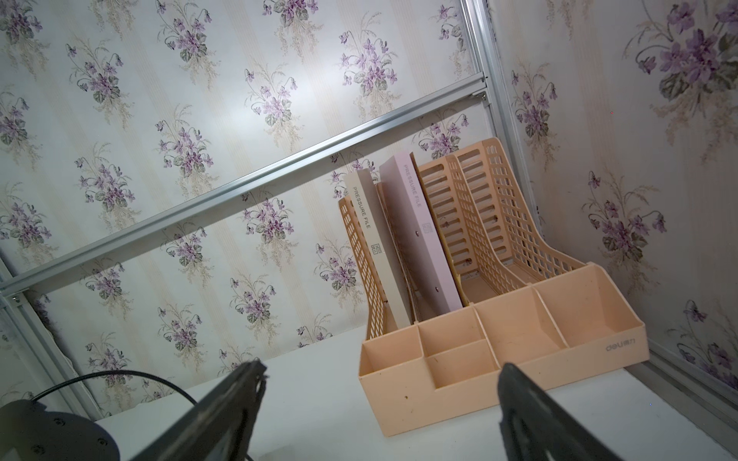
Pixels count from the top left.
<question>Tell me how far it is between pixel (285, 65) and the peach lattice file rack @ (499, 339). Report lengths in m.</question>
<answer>The Euclidean distance from pixel (285, 65) to the peach lattice file rack @ (499, 339) measures 0.615 meters.</answer>
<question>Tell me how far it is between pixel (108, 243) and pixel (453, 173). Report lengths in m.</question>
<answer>The Euclidean distance from pixel (108, 243) to pixel (453, 173) measures 0.781 meters.</answer>
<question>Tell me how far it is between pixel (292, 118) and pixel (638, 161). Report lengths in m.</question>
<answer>The Euclidean distance from pixel (292, 118) to pixel (638, 161) measures 0.576 meters.</answer>
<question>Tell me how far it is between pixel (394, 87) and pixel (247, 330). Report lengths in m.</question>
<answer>The Euclidean distance from pixel (394, 87) to pixel (247, 330) measures 0.648 meters.</answer>
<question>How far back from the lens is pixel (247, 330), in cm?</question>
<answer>Pixel (247, 330) appears at a camera distance of 66.1 centimeters.</answer>
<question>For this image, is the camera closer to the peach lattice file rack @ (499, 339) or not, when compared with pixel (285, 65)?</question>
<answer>Yes</answer>
